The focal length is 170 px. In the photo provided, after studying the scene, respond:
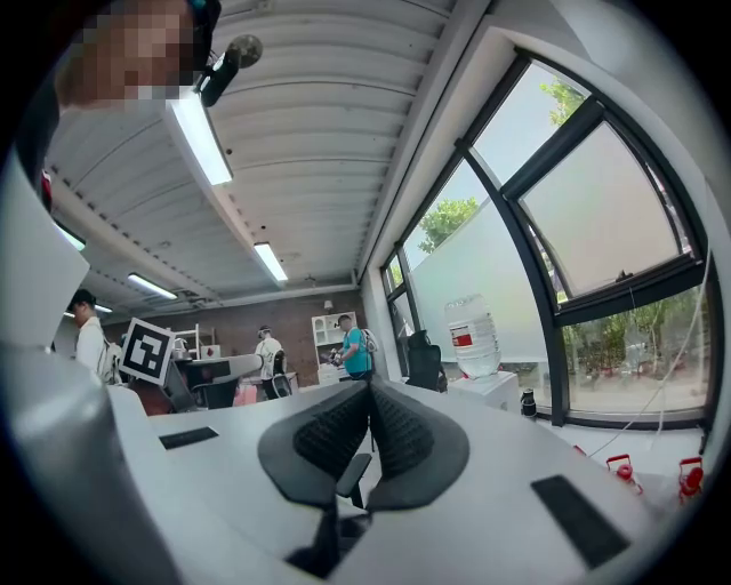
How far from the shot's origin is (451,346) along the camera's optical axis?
78.39 inches

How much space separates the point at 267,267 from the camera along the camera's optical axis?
3.035 metres

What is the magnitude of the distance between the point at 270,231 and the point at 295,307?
8.284 feet

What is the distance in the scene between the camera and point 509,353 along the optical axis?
119.6 centimetres

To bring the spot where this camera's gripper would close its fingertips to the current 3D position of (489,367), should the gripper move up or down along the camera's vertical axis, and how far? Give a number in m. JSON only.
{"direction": "down", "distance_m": 0.358}

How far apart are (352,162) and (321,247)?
190.1 centimetres

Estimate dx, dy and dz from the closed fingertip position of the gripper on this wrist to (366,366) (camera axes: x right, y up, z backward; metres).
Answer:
(-0.005, -1.288, -2.863)

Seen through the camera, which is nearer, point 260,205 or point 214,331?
point 260,205

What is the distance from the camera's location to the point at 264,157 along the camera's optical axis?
1416 millimetres

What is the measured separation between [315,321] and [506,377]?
4.375 m

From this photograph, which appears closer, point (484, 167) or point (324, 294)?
point (484, 167)

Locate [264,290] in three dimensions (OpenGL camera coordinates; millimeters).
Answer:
(-2874, 30, -4443)

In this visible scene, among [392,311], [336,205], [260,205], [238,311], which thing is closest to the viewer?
[260,205]

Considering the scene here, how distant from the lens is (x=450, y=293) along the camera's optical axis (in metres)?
1.928

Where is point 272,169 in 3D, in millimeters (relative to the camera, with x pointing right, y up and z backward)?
(-1082, 1403, -1594)

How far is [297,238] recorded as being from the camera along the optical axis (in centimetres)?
293.7

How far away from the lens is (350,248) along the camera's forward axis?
3.680 metres

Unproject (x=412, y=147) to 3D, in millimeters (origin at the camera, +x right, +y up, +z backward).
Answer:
(478, 1494, -1456)

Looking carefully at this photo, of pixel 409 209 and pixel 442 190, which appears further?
pixel 409 209

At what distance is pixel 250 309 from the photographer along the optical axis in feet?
14.192

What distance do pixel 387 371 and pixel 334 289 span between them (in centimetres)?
260.9

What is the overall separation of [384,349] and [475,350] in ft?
9.672

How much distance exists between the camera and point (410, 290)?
2735 mm

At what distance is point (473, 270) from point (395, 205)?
1.335 m

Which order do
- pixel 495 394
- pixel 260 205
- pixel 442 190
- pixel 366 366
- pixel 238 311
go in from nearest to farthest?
pixel 495 394 → pixel 442 190 → pixel 260 205 → pixel 366 366 → pixel 238 311

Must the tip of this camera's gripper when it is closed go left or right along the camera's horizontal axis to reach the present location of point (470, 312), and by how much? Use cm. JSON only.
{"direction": "right", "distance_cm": 56.5}

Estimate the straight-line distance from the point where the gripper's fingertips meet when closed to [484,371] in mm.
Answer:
1027
